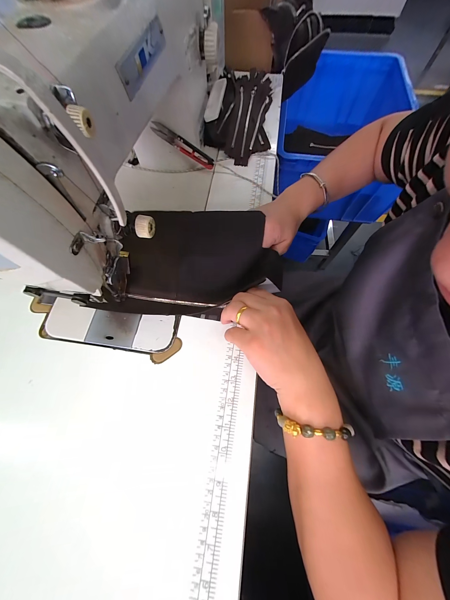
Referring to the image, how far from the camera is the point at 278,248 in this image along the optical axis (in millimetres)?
317

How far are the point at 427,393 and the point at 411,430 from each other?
0.131 feet

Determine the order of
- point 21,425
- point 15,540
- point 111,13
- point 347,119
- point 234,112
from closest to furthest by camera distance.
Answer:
point 111,13
point 15,540
point 21,425
point 234,112
point 347,119

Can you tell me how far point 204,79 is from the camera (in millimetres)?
372

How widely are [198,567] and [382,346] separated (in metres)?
0.29

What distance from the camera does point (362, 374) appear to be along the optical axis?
27.0 cm

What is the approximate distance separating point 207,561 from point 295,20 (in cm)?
90.9

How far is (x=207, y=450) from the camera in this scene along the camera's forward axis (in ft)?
0.82

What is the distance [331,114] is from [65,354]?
1104 mm

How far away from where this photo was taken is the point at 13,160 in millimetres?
119

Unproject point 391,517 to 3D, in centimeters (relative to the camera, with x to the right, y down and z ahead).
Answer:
(36.9, 48.1, 48.8)

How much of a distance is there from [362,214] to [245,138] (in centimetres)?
44.0

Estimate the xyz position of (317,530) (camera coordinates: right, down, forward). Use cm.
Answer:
(8.0, 20.0, 19.2)

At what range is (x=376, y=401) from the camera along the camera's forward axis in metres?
0.25

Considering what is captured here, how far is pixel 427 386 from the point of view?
7.92 inches

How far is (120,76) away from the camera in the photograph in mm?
181

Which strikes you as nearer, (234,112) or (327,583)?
(327,583)

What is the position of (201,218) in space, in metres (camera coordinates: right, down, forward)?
(-0.034, -0.119, 0.321)

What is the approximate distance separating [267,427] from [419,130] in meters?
0.45

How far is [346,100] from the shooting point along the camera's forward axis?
77.8 centimetres

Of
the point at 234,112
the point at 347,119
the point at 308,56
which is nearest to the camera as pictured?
the point at 234,112

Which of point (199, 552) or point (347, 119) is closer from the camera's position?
point (199, 552)

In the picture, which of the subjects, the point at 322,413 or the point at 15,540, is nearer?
the point at 322,413
